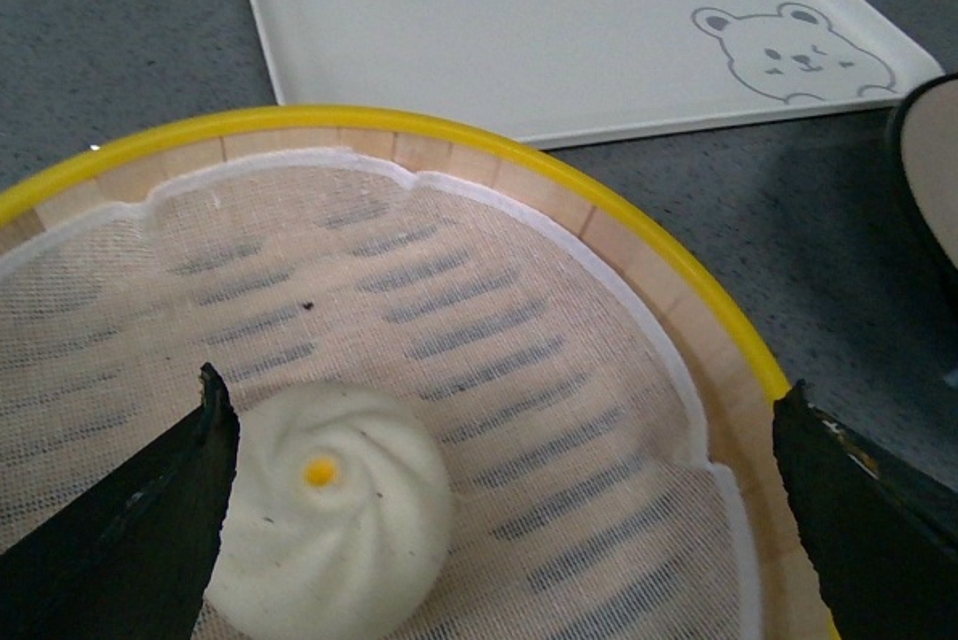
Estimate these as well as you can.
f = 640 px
gripper right or left of the round wooden steamer basket at x=738, y=378?
A. right
B. left
B
Will the fingertips stop short of the round wooden steamer basket at x=738, y=378 if the gripper is pushed forward 30 mm?
A. Yes
B. No
A
